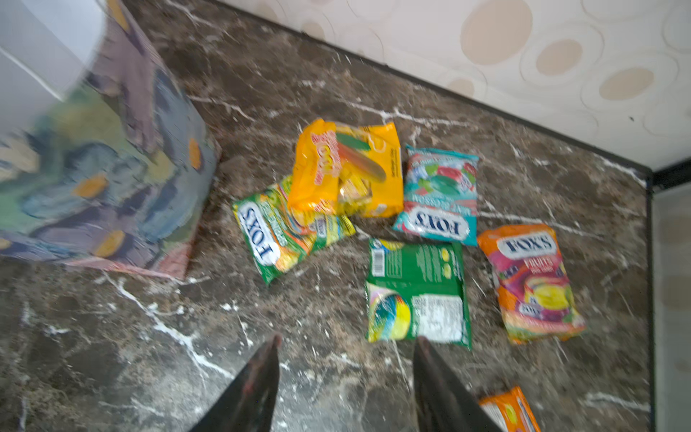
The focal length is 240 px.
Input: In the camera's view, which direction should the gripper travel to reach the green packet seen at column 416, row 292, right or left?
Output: Right.
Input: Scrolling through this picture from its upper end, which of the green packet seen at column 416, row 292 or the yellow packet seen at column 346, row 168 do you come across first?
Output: The yellow packet.
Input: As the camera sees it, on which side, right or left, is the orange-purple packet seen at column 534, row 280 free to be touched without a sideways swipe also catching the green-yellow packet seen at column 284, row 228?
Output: Right.
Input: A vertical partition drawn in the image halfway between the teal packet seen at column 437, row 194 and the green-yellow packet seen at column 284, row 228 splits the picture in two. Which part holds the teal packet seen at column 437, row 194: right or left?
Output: Right.
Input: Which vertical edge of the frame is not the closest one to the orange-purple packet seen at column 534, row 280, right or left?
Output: Left.
